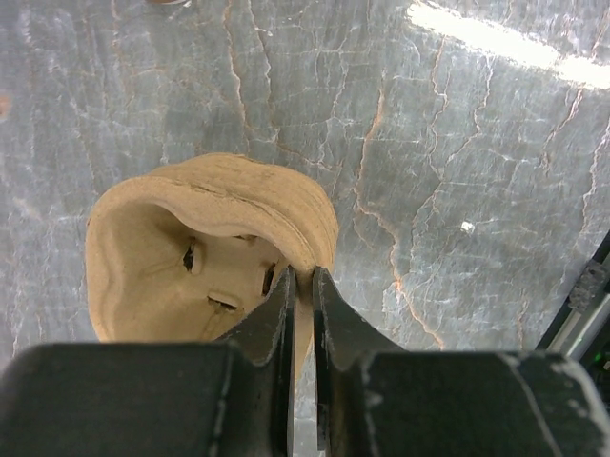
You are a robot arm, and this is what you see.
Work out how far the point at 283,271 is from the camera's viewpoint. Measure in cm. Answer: Around 13.7cm.
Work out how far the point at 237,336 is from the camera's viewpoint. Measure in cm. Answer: Around 8.1cm.
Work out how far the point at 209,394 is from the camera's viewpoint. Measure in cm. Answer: Around 3.1cm.
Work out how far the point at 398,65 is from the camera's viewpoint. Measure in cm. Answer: Around 23.9cm.
